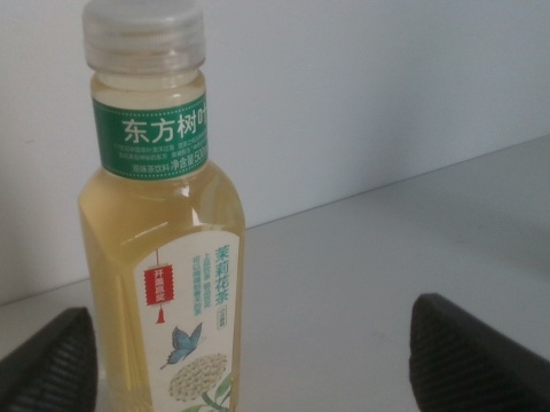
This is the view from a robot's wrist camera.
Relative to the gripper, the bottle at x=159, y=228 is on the left.
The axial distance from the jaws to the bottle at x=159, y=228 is 0.07m.
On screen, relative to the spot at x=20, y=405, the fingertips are higher.
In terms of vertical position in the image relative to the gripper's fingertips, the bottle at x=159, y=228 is further up.
